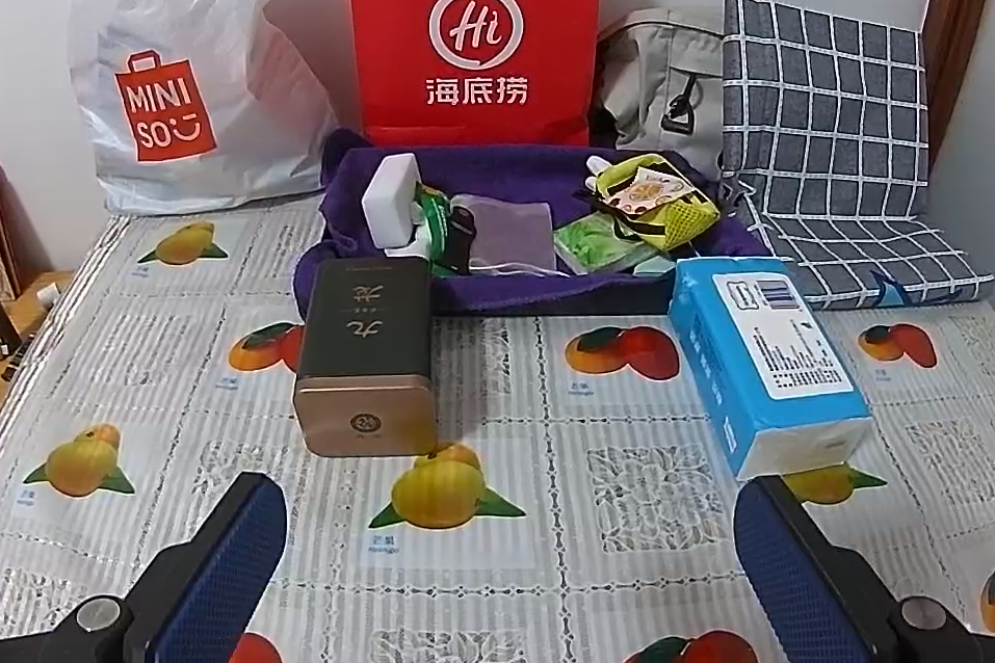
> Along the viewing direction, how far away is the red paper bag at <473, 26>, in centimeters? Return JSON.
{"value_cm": 53.9}
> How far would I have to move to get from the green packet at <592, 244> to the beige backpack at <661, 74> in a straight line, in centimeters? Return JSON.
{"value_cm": 22.4}
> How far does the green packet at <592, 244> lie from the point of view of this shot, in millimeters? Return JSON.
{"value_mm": 501}
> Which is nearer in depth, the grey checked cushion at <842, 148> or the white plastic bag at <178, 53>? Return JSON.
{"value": "white plastic bag"}
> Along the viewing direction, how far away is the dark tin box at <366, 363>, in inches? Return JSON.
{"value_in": 13.9}
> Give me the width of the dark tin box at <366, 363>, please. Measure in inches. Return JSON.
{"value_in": 3.0}
